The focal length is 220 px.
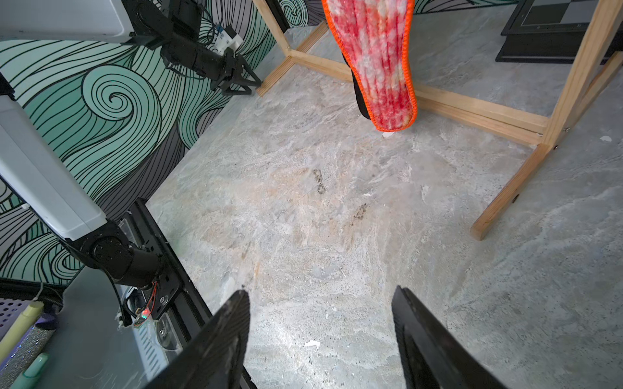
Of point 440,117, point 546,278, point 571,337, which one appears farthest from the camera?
point 440,117

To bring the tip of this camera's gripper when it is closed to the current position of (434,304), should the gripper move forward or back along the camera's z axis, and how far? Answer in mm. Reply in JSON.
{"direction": "forward", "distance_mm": 150}

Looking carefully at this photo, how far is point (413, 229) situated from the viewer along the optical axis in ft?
0.958

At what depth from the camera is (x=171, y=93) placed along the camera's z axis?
655mm

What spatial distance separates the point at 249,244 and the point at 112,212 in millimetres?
541

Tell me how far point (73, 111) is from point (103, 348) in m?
0.508

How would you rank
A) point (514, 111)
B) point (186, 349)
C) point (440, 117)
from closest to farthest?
point (186, 349)
point (514, 111)
point (440, 117)

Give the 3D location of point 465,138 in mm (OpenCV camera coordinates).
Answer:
(219, -74, 322)

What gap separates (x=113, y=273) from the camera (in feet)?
1.257

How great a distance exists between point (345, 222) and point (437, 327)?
0.893 ft

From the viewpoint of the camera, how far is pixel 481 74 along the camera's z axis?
1.191 feet

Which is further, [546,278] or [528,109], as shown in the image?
[528,109]

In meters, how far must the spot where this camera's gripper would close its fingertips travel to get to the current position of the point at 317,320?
0.222

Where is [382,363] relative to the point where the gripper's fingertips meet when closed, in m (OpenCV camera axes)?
(0.071, 0.124, 0.145)

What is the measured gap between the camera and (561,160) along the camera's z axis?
257 millimetres

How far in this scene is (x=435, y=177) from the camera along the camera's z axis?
31.3 cm

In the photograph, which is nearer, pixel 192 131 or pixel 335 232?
pixel 335 232

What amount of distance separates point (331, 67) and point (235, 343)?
0.576 metres

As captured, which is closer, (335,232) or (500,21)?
(335,232)

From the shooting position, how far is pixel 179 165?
0.659 m

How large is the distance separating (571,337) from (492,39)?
0.433m

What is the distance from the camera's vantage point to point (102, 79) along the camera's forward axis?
54.5 cm

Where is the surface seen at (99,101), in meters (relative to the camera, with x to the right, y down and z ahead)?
(-0.553, -0.215, 0.554)

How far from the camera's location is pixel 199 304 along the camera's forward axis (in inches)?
14.94

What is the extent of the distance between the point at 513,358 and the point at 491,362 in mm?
19

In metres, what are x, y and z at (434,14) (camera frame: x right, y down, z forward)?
(0.264, -0.374, 0.492)

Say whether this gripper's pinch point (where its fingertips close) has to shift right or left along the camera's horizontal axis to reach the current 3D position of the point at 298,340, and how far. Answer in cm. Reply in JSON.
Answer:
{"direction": "left", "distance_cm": 2.5}
